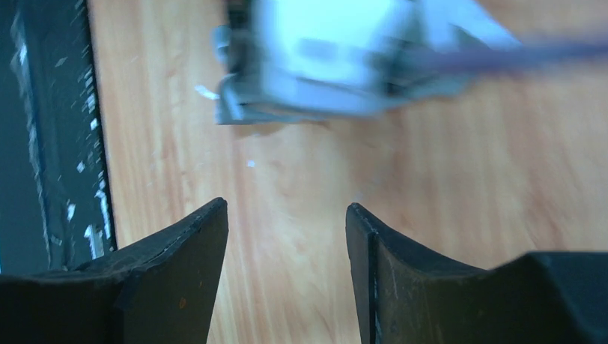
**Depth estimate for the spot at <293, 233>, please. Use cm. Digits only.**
27.8

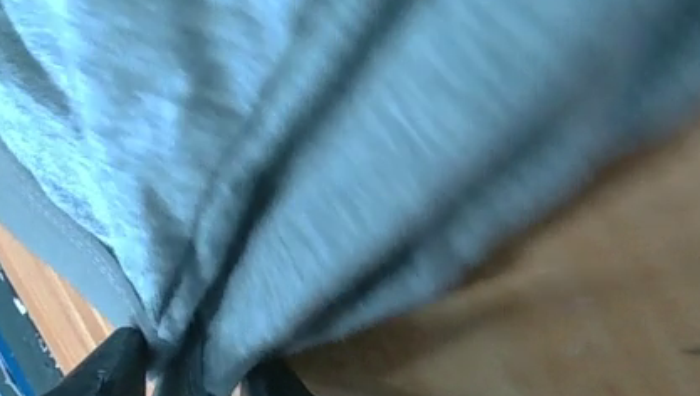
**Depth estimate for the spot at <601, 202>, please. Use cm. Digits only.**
8.3

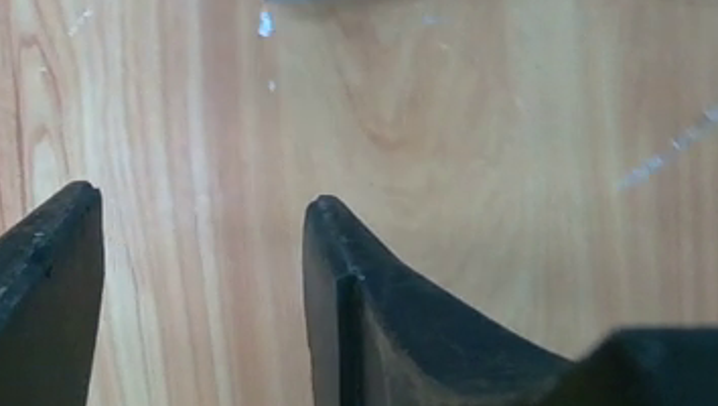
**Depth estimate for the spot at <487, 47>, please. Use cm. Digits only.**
21.3

